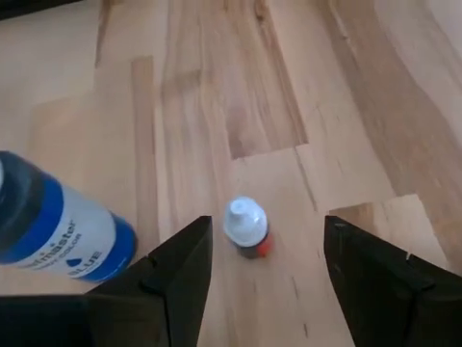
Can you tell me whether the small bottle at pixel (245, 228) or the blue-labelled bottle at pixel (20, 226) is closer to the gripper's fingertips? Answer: The small bottle.
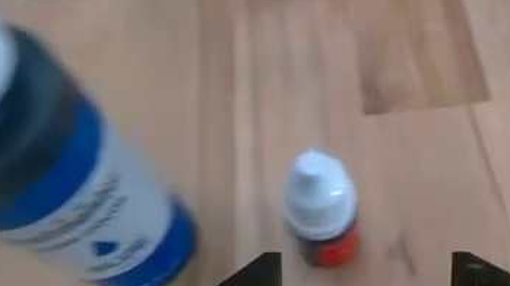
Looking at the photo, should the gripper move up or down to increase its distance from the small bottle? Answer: Down.
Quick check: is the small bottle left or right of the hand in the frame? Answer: Left.
